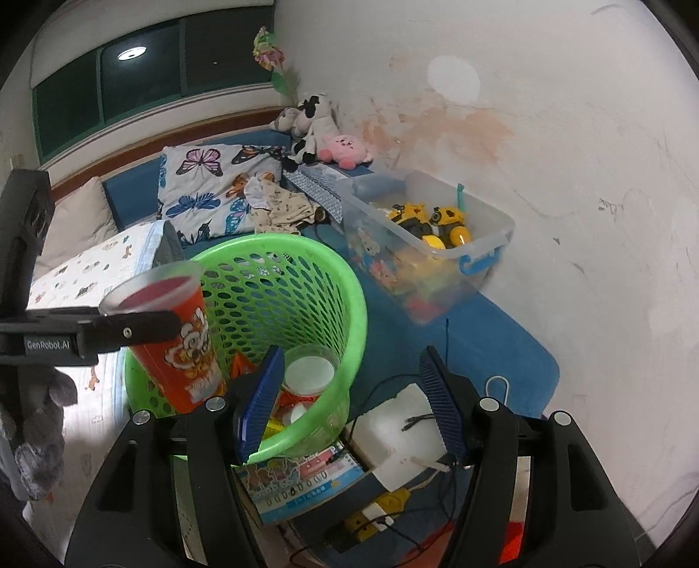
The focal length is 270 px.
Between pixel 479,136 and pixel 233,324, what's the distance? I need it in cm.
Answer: That's roughly 72.0 cm.
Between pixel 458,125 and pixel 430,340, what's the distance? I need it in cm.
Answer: That's roughly 59.3 cm.
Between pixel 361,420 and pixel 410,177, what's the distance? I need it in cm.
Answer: That's roughly 75.5 cm.
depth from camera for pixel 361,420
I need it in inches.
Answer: I'd say 18.5 in.
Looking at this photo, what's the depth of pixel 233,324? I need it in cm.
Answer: About 38.0 cm from the camera.
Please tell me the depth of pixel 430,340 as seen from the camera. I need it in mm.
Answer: The camera is 618 mm from pixel 430,340.
